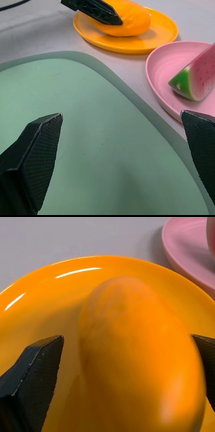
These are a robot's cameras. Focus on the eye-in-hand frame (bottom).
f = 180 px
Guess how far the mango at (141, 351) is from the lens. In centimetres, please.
6.6 cm.
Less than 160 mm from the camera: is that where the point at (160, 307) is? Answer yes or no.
Yes.
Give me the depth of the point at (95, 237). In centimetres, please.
23.6 cm.
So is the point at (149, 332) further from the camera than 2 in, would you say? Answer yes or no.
Yes.
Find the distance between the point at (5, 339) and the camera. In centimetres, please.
14.2 cm.
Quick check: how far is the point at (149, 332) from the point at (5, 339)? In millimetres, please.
122 mm.
